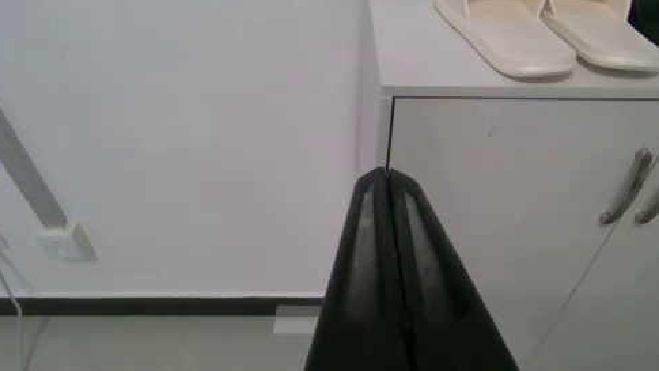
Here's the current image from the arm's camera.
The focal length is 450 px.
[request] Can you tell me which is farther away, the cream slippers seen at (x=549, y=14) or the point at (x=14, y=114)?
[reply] The point at (x=14, y=114) sits farther back.
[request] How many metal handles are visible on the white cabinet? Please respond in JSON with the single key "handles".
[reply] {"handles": 2}
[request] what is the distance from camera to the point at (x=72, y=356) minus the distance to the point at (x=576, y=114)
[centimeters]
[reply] Roughly 55.8 centimeters farther from the camera.
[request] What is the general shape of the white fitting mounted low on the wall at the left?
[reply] Boxy and roughly rectangular
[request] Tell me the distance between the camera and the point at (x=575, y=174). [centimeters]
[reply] The point at (x=575, y=174) sits about 37.1 centimeters away.
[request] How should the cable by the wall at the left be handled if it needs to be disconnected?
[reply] Grip it by its plug rather than pulling on the cord.
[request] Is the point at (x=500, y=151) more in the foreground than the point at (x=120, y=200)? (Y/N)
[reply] Y.
